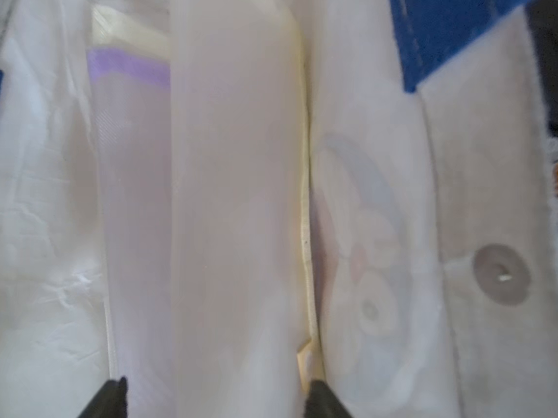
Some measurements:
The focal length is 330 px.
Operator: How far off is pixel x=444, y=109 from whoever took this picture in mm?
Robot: 101 millimetres
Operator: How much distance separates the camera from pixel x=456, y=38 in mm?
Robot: 95 millimetres
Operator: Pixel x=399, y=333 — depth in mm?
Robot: 122 millimetres
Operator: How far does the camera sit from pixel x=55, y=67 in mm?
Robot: 135 millimetres
